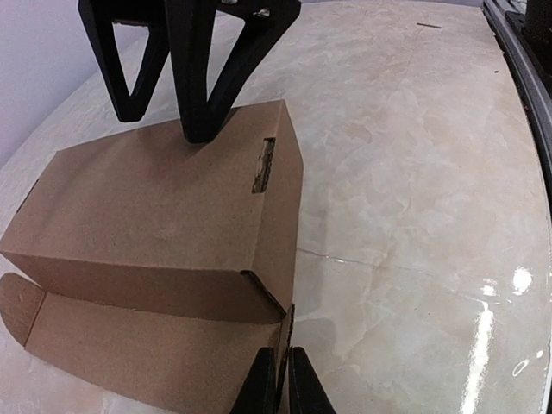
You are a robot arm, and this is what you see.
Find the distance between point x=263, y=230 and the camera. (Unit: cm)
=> 10.6 centimetres
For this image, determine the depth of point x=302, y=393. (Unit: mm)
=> 66 millimetres
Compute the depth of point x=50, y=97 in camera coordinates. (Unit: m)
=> 0.466 metres
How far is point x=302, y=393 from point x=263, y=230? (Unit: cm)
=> 5.7 centimetres
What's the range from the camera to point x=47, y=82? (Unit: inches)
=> 17.7 inches
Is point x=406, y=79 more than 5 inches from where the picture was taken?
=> yes
